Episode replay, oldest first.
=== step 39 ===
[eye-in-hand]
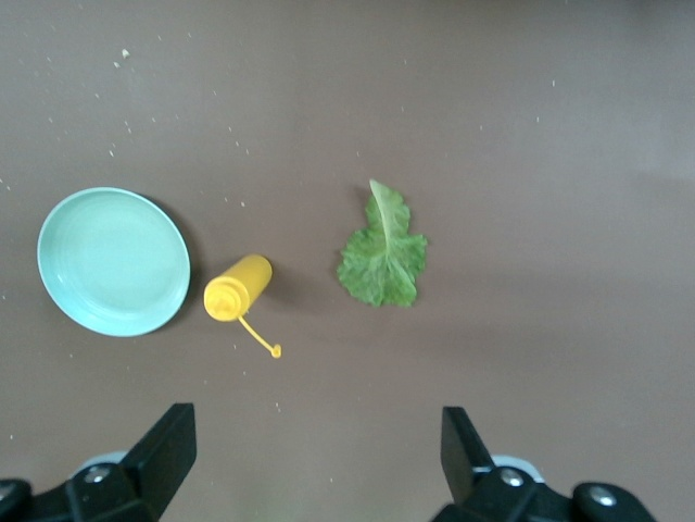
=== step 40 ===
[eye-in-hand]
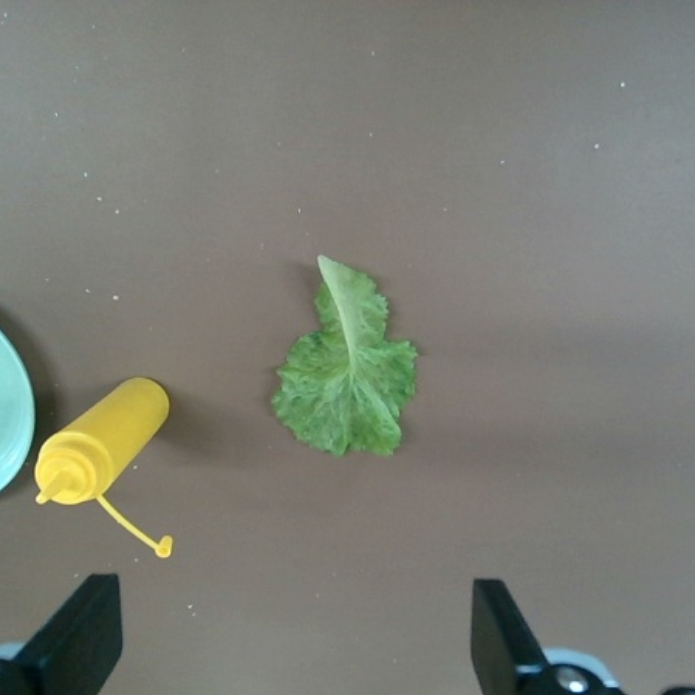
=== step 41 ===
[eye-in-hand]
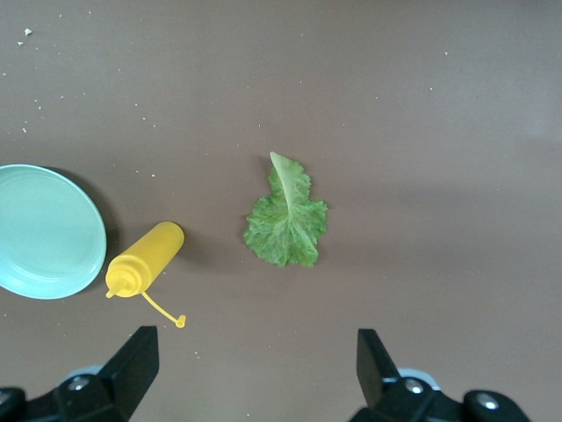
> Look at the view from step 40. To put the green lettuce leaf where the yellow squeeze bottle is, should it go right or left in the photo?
left
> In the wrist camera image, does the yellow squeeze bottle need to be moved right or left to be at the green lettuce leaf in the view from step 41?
right
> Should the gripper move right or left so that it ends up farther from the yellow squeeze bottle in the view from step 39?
right
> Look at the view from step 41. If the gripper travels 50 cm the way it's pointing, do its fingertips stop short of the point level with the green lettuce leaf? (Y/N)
N
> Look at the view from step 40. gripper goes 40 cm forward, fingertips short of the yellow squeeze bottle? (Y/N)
N
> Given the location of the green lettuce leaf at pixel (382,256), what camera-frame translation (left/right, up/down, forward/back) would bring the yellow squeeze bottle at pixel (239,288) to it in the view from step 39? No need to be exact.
right: 16 cm, up: 4 cm, forward: 11 cm
